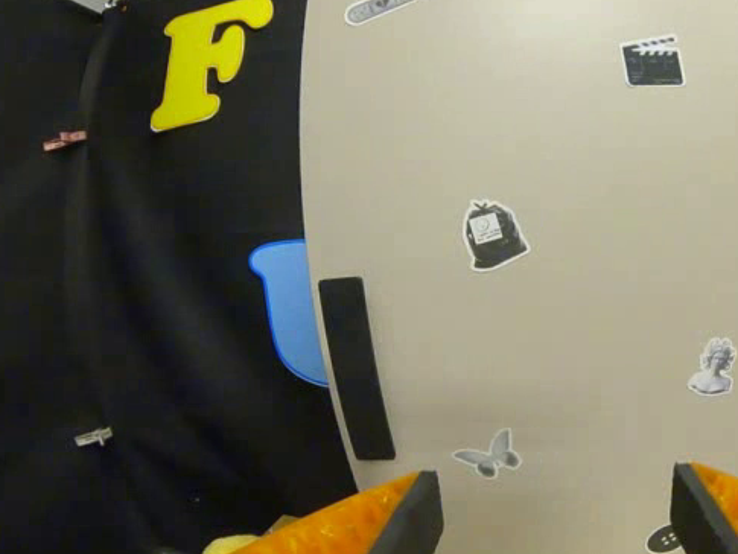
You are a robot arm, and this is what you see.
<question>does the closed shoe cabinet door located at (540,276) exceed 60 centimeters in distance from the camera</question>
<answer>nope</answer>
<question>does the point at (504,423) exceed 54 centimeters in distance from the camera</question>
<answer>nope</answer>
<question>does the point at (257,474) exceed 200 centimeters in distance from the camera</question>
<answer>nope</answer>
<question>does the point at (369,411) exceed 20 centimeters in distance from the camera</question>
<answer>yep</answer>
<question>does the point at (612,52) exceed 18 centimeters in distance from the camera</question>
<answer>yep</answer>
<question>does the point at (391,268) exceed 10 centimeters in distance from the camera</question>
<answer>yep</answer>
